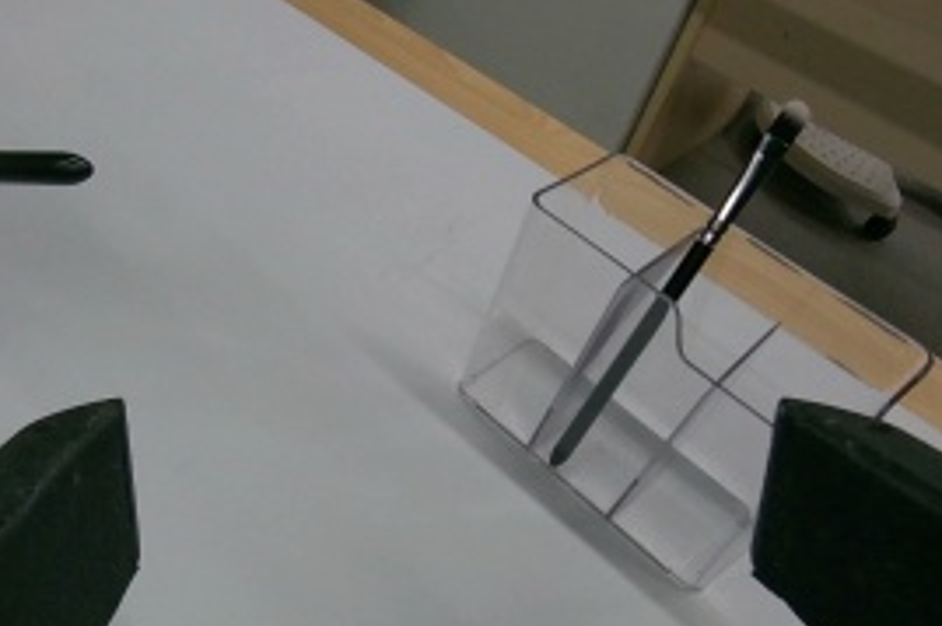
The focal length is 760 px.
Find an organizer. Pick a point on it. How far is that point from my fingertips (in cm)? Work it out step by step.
Where the fingertips would meet: at (436, 431), depth ~ 11.2 cm
Organizer: at (761, 340), depth ~ 27.2 cm
Ahead = object depth - fingertip depth = 27.2 - 11.2 = 16.0 cm
Right of the fingertips ~ 13.0 cm
Down from the fingertips ~ -2.3 cm
Distance = sqrt(ahead**2 + right**2 + down**2) = sqrt(16.0**2 + 13.0**2 + (-2.3)**2) = 20.7 cm
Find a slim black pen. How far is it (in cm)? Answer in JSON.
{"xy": [793, 117], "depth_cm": 25.1}
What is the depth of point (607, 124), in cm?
150.7
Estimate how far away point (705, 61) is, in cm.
135.7
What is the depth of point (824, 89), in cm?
125.9
